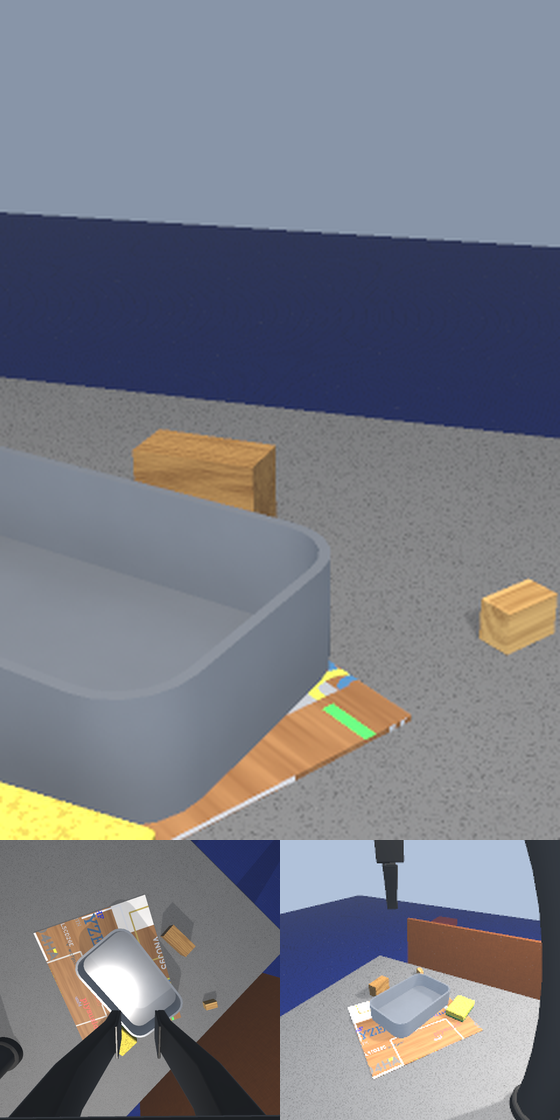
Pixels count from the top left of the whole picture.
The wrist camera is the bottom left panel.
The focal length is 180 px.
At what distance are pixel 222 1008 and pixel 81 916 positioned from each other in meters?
0.417

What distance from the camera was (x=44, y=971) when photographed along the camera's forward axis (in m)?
0.437

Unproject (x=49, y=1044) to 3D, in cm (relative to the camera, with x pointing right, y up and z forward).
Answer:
(-24.0, -17.2, 48.4)

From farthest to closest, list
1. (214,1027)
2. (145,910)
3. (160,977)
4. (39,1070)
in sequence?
(214,1027) → (39,1070) → (160,977) → (145,910)

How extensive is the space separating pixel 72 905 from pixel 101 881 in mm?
83

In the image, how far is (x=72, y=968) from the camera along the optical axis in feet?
1.427

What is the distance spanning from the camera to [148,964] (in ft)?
1.434

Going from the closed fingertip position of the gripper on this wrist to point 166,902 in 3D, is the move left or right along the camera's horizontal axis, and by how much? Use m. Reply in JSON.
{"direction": "right", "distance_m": 0.062}

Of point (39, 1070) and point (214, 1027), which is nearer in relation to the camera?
point (39, 1070)

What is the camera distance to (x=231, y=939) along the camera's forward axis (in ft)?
1.430

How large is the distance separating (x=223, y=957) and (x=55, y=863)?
0.432 m

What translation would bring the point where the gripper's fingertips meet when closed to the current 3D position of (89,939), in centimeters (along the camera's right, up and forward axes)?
(-11.5, 12.8, 27.9)

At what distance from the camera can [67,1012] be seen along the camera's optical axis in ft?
1.523

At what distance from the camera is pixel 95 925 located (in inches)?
16.30

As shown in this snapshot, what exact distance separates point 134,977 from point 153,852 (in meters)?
0.275

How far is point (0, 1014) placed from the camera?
458mm

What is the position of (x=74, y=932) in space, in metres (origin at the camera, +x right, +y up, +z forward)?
(-0.150, 0.108, 0.416)

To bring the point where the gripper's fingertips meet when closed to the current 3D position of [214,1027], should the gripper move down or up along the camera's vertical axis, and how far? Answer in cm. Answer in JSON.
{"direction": "down", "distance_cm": 19.5}

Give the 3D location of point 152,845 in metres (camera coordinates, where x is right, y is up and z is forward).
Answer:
(0.026, 0.283, 0.382)

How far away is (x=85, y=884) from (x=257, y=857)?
4.159 ft

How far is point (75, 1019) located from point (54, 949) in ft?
0.594

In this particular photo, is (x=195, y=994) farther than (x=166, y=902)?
Yes

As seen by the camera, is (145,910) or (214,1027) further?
(214,1027)

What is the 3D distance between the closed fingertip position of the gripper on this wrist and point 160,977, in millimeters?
312

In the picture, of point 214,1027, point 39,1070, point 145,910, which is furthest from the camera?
point 214,1027

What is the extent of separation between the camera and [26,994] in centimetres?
44.9

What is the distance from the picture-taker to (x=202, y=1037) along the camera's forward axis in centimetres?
90.3
